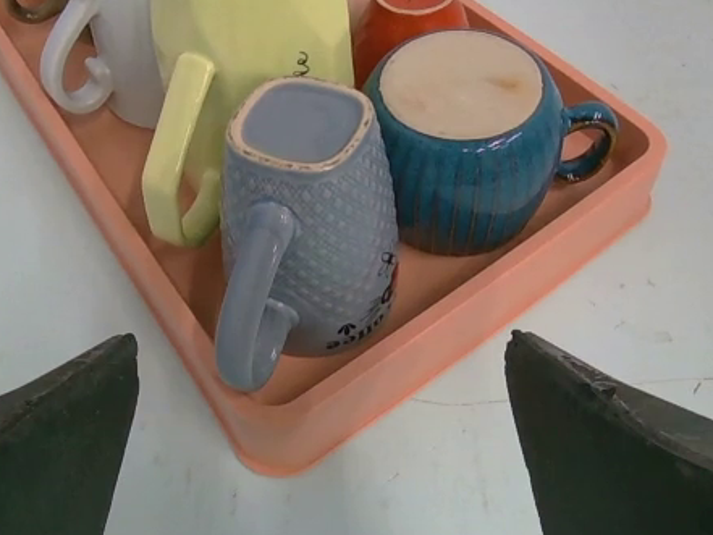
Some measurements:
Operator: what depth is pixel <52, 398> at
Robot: 10.3 cm
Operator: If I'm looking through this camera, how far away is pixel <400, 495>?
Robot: 22.8 cm
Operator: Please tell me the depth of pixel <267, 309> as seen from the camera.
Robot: 21.4 cm
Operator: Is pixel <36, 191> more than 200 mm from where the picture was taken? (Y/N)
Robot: Y
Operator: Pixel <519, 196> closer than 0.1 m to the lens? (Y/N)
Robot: N
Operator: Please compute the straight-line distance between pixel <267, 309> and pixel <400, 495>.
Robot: 8.4 cm
